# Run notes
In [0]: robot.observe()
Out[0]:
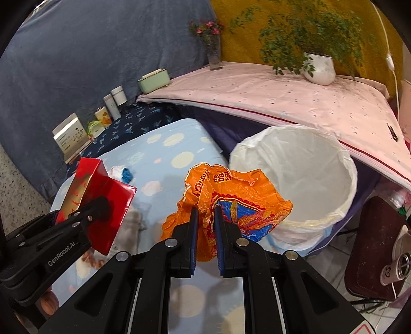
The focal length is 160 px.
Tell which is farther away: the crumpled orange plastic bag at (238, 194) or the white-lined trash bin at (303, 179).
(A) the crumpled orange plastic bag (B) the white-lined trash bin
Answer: B
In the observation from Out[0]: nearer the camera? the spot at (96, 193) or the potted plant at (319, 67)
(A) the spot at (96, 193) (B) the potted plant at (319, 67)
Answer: A
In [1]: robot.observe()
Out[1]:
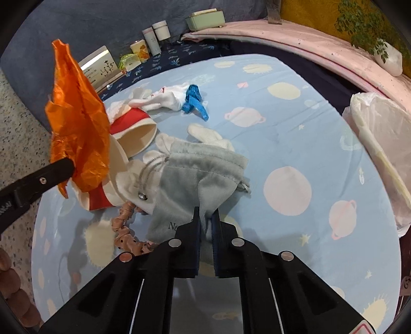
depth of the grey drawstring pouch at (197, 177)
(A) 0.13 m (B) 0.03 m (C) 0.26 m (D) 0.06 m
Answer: A
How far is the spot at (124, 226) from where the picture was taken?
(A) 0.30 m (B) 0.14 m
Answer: B
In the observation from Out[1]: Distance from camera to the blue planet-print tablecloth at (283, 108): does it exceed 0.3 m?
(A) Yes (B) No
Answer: B
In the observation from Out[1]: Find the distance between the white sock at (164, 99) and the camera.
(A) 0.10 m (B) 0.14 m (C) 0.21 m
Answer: C
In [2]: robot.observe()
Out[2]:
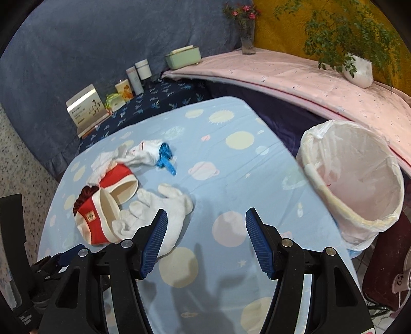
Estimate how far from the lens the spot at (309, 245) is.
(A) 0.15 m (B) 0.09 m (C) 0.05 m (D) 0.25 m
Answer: A
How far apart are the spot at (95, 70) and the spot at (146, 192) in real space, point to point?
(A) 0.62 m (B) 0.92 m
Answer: B
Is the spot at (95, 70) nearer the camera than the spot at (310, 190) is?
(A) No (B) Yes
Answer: A
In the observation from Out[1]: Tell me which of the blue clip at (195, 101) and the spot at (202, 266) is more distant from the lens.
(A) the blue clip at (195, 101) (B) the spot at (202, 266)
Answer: A
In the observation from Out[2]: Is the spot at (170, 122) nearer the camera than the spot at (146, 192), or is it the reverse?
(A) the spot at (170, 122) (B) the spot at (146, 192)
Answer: B
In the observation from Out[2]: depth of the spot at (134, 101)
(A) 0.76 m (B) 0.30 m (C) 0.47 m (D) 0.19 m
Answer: A
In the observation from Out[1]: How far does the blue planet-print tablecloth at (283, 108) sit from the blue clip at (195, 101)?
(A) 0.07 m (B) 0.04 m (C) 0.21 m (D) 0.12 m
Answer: D
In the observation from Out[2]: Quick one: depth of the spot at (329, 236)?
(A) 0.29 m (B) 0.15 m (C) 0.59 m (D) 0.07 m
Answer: B
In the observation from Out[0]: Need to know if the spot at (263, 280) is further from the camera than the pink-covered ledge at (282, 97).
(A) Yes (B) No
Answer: B
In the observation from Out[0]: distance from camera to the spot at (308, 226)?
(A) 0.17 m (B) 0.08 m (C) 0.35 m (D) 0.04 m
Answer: A
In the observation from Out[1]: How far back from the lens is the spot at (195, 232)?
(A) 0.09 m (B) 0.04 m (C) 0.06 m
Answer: A
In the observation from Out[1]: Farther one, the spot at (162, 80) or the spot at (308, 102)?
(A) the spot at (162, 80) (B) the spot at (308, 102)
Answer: A
